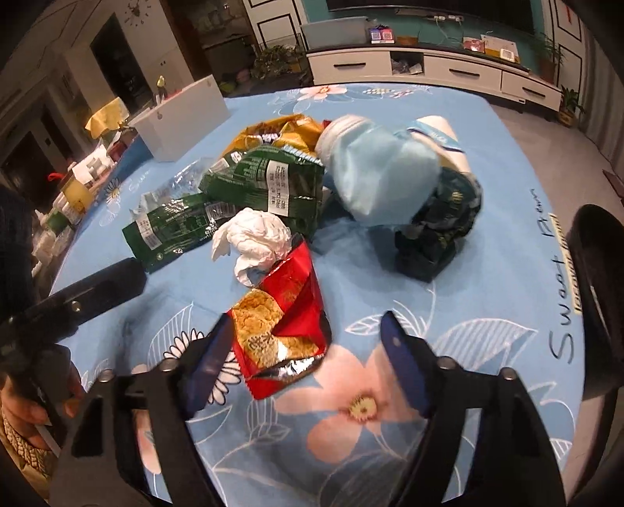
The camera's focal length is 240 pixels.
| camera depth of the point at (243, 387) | 140mm |
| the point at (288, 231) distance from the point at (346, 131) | 75mm |
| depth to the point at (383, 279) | 163mm |
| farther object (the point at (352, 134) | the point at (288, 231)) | the point at (288, 231) |
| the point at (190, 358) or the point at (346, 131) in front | the point at (190, 358) |
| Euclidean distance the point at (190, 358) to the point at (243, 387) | 82mm |
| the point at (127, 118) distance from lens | 522mm |
